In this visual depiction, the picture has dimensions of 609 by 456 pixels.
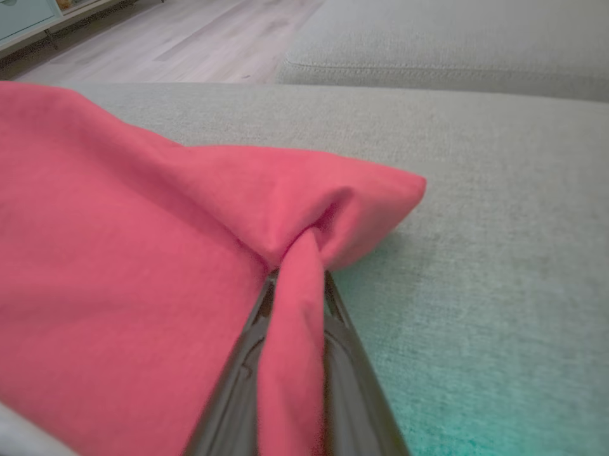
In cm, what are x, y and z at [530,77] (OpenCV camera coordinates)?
(24.8, -16.5, 35.7)

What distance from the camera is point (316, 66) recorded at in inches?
16.78

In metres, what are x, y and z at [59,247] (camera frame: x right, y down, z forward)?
(-0.088, 0.007, 0.108)

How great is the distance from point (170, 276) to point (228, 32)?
1964 millimetres

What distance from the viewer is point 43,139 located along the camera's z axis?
0.133 meters

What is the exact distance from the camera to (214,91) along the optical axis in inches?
11.23

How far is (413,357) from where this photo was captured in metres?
0.098

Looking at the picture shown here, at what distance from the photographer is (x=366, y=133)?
0.651 ft

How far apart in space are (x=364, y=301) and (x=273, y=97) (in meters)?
0.201

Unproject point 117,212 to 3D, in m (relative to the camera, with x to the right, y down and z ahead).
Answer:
(-0.071, -0.006, 0.118)

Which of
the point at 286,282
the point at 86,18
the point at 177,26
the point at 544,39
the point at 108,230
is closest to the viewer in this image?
the point at 286,282

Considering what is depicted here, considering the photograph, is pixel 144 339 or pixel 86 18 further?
pixel 86 18

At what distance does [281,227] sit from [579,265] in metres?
0.111

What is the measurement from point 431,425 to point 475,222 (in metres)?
0.085

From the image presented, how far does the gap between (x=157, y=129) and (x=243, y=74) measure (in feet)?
3.970

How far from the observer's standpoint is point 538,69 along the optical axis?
355mm

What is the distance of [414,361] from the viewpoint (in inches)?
3.82

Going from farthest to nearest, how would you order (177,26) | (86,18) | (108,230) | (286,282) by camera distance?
(86,18)
(177,26)
(108,230)
(286,282)

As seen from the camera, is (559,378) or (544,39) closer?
(559,378)

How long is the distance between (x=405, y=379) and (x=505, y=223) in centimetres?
8.2

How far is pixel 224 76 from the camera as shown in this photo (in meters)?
1.301

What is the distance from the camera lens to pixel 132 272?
105 millimetres
